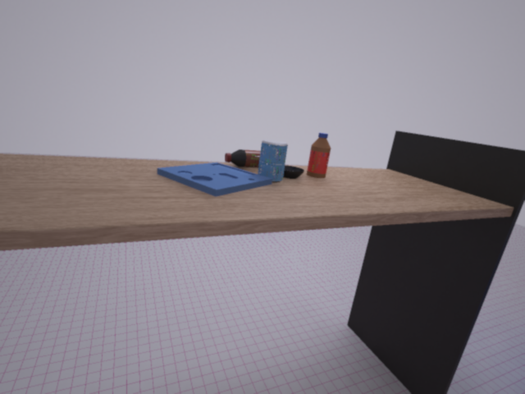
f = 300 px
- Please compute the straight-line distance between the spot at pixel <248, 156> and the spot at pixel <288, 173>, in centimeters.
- 15.3 centimetres
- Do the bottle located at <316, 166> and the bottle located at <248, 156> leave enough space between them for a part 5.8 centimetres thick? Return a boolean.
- true
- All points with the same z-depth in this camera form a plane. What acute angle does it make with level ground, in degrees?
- 73 degrees
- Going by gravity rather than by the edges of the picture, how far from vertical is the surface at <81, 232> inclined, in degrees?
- 2 degrees
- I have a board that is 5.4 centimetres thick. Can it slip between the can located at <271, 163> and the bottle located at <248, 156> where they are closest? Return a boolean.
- true
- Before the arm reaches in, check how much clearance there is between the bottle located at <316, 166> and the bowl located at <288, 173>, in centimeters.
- 4.3 centimetres
